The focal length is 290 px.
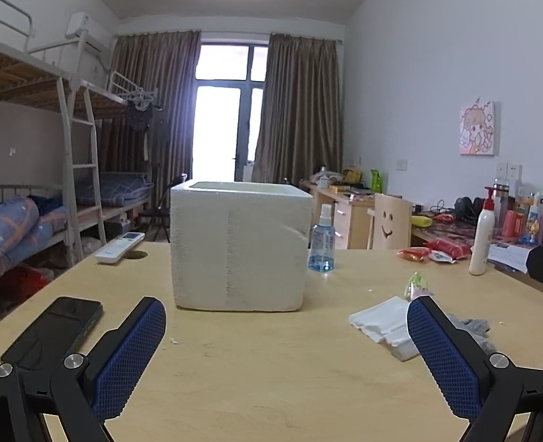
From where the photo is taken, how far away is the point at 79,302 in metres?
0.31

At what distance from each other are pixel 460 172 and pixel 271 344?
5.289 feet

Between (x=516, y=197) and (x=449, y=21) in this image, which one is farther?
(x=449, y=21)

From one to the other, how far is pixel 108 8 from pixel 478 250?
463.1 cm

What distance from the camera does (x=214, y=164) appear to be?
3.84 m

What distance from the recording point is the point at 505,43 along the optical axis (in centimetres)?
89.6

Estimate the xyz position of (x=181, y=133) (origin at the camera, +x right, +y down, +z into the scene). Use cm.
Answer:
(-117.2, -112.5, 353.1)

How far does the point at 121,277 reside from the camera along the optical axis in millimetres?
439

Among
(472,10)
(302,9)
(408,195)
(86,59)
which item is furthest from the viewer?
(302,9)

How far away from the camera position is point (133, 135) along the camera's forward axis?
3.47 meters

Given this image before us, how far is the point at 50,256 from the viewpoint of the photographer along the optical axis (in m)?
1.88

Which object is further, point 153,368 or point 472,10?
point 472,10

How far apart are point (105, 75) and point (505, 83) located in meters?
4.42

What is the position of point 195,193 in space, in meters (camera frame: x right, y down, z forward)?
(-0.089, -0.031, 0.334)

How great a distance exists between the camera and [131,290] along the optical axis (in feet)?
1.31

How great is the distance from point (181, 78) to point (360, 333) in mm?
3902

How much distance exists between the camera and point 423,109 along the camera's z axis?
178.7cm

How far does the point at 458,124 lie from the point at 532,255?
1.73 metres

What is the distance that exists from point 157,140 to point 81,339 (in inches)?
137.50

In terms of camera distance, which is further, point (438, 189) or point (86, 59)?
point (86, 59)

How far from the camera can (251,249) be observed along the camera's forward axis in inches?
14.01

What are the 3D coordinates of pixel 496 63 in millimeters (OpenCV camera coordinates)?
(1156, -811, 1000)

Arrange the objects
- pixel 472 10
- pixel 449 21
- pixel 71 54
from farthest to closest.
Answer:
pixel 71 54 → pixel 449 21 → pixel 472 10
